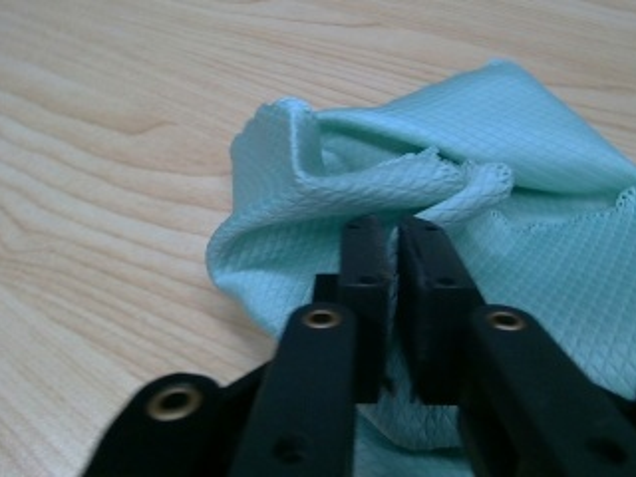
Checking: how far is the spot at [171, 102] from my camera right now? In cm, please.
That's 19.4 centimetres.
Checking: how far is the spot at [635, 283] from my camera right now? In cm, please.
That's 8.6 centimetres.
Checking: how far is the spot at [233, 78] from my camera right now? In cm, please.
That's 19.7 centimetres.
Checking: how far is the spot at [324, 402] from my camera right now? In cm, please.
That's 5.4 centimetres.
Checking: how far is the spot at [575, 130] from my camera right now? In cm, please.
That's 11.4 centimetres.
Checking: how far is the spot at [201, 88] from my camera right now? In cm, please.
That's 19.7 centimetres.
